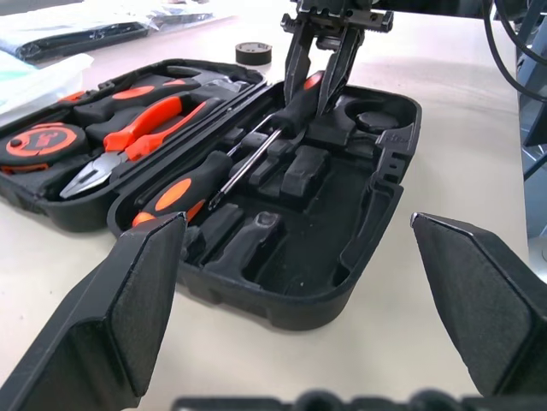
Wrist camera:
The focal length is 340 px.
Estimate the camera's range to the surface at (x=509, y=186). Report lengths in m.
0.244 meters.

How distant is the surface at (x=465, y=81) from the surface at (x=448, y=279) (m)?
0.409 meters.

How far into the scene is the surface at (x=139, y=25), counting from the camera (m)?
0.566 meters.

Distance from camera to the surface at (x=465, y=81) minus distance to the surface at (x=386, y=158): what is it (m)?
0.187 meters.

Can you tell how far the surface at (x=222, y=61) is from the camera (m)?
0.469 meters.

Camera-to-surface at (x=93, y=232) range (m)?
0.206 meters.

